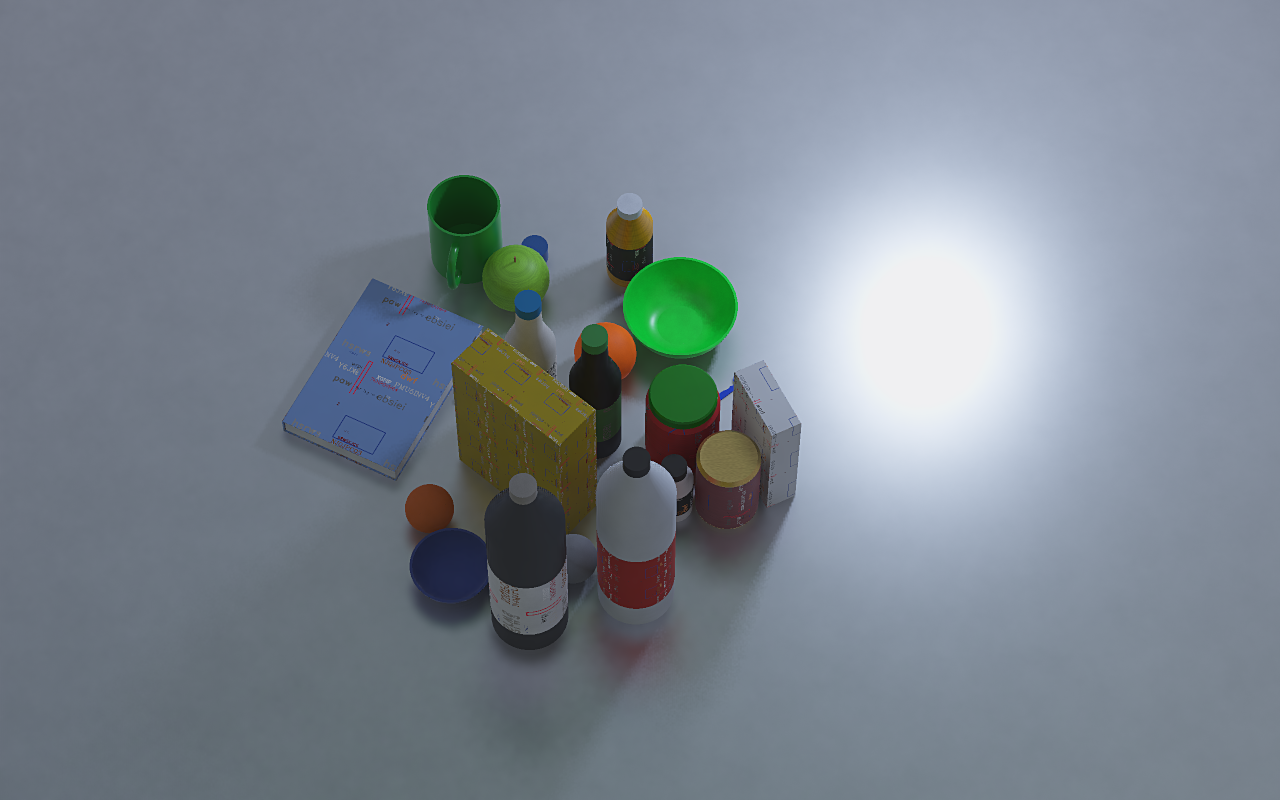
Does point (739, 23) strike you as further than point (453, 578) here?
Yes

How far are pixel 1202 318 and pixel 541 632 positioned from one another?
90.0cm

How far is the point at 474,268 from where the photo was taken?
4.19 meters

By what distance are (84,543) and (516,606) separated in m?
0.53

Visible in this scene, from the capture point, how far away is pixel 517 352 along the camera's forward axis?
153.86 inches

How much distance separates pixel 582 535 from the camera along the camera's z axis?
4.05m

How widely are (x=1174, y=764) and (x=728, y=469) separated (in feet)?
1.96

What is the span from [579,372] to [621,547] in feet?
0.78

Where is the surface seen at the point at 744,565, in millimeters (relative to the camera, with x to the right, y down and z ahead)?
(120, 190, 4027)

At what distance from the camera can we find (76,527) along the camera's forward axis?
404.9 cm

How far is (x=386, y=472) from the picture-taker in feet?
13.38

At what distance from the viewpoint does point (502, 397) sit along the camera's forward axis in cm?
387.9

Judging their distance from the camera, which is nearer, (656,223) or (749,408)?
(749,408)

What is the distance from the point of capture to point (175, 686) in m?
3.95

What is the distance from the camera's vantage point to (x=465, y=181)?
4173mm

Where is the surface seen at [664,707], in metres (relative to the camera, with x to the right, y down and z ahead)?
(0.028, 0.346, 3.938)
